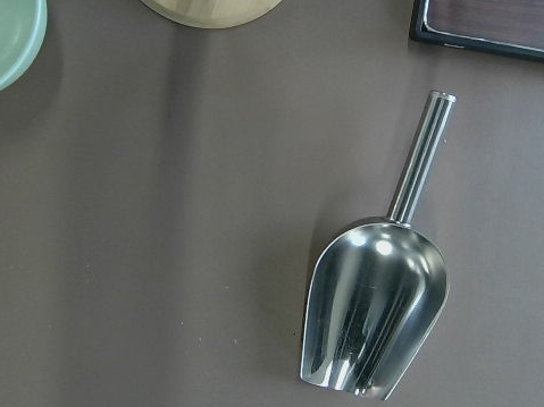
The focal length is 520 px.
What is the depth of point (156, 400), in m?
0.40
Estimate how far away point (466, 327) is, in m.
0.42
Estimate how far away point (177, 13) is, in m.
0.38
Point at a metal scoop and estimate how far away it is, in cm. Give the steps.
Location: (377, 294)
Edge pixels: (352, 393), (423, 110)
Size in pixels = √((423 − 352)² + (393 − 110)²) = 292 px
True size ≈ 22.2 cm
Depth = focal length × true size / size in pixels = 520 × 22.2 / 292 = 39.5 cm
